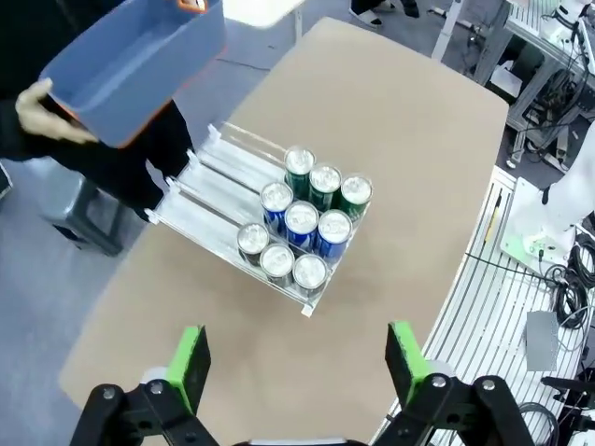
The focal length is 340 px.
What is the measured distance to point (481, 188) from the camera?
68.2cm

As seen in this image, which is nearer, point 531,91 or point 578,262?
point 578,262

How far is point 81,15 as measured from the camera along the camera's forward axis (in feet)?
1.41

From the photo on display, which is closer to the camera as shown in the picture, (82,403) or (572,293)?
(82,403)

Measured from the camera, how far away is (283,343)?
58.3 centimetres

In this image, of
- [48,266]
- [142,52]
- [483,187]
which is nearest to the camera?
[142,52]

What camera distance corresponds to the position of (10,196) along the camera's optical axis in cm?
168.5

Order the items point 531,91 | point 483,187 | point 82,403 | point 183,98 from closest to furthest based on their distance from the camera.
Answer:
point 82,403, point 483,187, point 531,91, point 183,98

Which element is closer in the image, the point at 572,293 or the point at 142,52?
the point at 142,52

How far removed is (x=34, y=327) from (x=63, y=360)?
0.29m

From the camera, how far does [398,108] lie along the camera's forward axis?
0.75 m

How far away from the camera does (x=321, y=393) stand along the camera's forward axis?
0.55 metres

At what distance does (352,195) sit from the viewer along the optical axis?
0.52 metres

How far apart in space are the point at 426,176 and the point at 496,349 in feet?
1.51

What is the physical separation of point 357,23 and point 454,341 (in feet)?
7.36

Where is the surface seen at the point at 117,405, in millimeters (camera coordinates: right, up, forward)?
(-59, -59, 87)

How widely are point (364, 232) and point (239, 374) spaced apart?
36.0cm

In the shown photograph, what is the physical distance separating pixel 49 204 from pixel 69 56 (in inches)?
43.13

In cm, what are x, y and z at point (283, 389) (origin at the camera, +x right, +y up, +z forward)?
(-2.5, -30.0, 55.4)

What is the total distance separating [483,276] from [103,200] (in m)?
1.76

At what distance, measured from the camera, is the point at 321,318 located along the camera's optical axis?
597 mm

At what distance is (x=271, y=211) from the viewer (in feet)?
1.70

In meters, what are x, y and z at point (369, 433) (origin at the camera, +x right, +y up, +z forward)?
(0.131, -0.385, 0.522)
